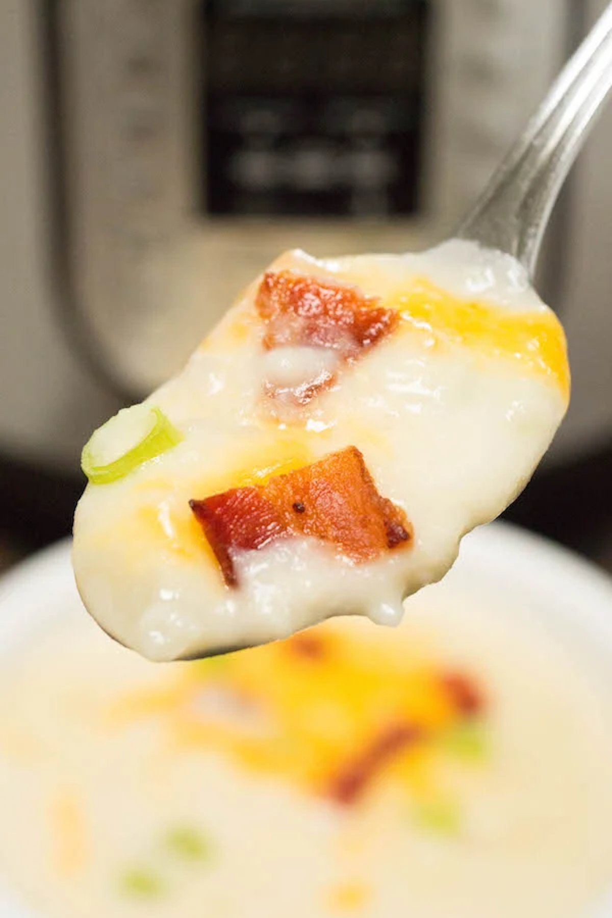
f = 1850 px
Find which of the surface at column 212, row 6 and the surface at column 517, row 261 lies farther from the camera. The surface at column 212, row 6
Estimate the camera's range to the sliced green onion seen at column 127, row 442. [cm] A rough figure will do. 21 centimeters
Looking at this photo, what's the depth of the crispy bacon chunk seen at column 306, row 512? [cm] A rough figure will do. 20 centimeters
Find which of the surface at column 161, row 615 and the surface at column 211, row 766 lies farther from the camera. The surface at column 211, row 766
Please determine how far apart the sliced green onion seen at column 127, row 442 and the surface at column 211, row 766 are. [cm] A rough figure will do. 11 centimeters
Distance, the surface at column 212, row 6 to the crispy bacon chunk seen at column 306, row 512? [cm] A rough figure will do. 13 centimeters
